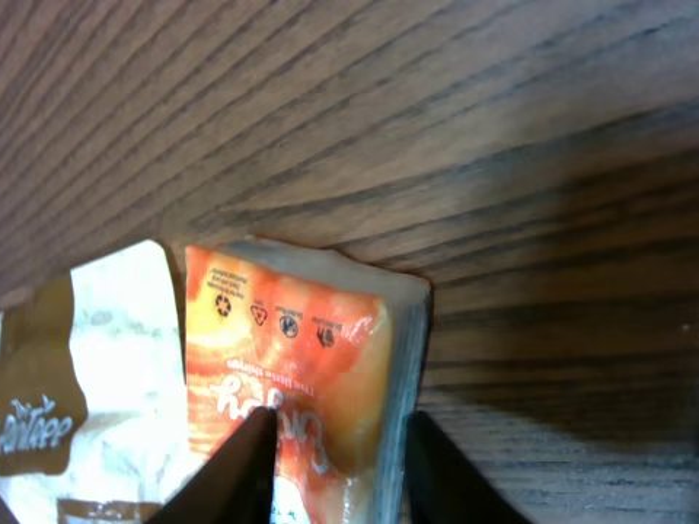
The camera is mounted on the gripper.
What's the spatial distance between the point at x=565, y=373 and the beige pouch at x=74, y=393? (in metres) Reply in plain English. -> Looks like 0.15 metres.
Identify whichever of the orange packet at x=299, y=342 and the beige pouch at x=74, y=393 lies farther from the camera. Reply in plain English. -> The beige pouch is deeper.
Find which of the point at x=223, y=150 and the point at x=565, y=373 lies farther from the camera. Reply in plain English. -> Farther: the point at x=223, y=150
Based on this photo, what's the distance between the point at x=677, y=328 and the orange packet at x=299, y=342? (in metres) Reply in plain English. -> I'd say 0.07 metres.
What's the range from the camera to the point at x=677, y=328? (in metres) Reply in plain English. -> 0.08 metres or so.
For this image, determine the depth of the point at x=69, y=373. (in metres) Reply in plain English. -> Approximately 0.15 metres.
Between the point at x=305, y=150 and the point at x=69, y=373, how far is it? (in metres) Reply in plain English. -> Approximately 0.11 metres.
